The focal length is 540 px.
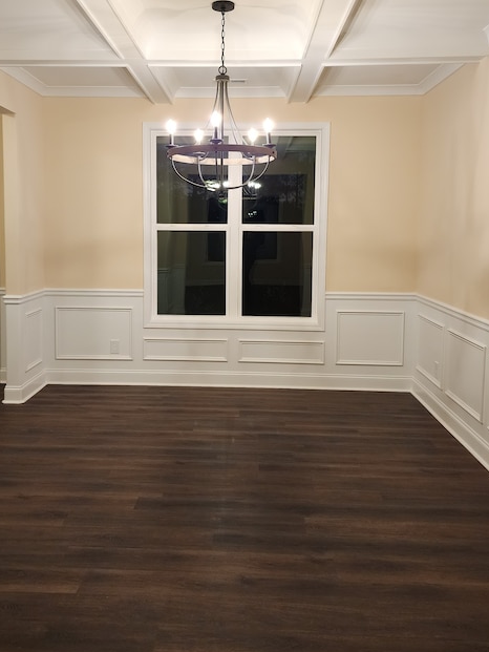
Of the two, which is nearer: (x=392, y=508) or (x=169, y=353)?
(x=392, y=508)

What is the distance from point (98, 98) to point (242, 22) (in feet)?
6.74

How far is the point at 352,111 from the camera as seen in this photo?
4930 mm

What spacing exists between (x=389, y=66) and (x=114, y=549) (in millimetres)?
3936

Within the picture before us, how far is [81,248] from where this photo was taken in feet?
17.0

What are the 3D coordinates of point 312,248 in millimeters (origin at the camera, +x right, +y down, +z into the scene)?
(653, -757, 5241)

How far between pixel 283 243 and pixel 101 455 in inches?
105

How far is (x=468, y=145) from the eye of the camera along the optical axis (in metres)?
3.95

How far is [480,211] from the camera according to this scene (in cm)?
379

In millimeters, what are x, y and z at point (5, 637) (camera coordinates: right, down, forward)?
(-899, 1166, 2124)

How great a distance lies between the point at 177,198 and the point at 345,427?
2650mm

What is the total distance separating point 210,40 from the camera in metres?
3.72

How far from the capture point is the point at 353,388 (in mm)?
5319

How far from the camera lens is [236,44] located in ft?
12.2

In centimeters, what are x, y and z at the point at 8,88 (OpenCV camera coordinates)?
(-191, -192, 421)

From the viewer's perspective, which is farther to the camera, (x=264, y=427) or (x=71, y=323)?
(x=71, y=323)

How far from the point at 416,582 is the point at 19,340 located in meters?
3.60

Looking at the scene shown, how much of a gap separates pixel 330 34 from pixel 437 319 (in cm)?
250

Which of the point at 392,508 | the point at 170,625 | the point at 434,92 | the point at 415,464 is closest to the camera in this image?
the point at 170,625

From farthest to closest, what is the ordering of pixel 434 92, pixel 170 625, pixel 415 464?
1. pixel 434 92
2. pixel 415 464
3. pixel 170 625

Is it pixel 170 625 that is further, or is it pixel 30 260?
pixel 30 260

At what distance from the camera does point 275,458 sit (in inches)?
147

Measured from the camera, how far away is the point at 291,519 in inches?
118
